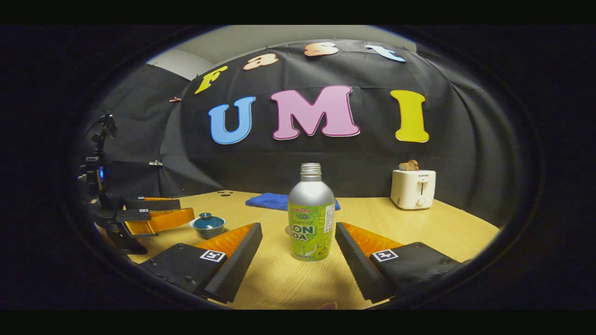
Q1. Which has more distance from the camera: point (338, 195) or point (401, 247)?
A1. Seen from the camera, of point (401, 247) and point (338, 195) the further one is point (338, 195).

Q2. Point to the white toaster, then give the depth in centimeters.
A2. (414, 189), 38.0cm

